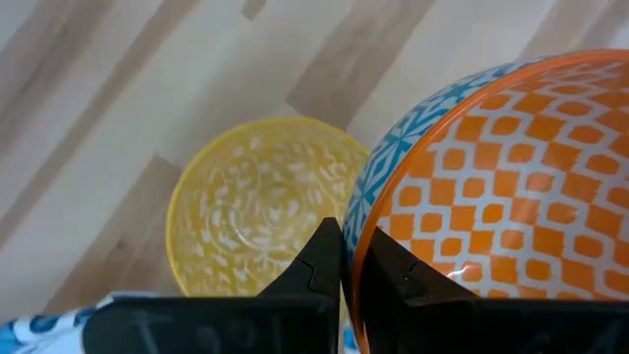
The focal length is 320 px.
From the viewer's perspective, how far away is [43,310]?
7.34 inches

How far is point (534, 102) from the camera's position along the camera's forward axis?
0.106 m

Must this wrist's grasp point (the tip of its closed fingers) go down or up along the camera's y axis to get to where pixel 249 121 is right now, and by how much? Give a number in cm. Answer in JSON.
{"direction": "up", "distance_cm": 5.6}

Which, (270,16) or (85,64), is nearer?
(85,64)

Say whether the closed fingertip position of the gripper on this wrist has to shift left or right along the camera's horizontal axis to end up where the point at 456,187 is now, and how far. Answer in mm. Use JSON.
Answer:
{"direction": "right", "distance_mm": 43}

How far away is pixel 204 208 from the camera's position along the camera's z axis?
174 millimetres

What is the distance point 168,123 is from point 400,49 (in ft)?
0.556

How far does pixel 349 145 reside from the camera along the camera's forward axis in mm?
170

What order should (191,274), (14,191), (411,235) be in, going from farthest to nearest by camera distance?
(14,191) > (191,274) > (411,235)

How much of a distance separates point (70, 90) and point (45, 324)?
0.390 feet

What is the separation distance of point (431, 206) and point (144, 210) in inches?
6.58

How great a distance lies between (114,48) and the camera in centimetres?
17.8

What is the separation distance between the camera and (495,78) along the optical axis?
0.253 feet

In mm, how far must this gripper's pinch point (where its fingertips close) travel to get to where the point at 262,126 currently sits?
75

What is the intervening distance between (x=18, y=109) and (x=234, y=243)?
0.134 m

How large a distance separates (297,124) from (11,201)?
0.162 metres

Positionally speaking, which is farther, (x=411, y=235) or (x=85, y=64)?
(x=85, y=64)

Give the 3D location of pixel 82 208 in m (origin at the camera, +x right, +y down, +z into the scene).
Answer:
(-0.137, 0.018, 0.184)

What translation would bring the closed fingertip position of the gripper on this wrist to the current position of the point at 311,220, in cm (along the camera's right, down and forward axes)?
(-1.5, 0.8, 9.6)

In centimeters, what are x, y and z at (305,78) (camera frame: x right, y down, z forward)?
(-0.9, -6.8, 21.7)

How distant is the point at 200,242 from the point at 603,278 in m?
0.181

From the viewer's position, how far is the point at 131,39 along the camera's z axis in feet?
0.590

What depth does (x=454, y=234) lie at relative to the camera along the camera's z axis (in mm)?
132

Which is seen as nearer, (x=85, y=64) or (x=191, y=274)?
(x=191, y=274)

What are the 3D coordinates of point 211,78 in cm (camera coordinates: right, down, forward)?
(-6.6, -6.2, 19.7)

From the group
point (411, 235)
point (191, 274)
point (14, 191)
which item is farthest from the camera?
point (14, 191)

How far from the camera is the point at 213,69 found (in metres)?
0.197
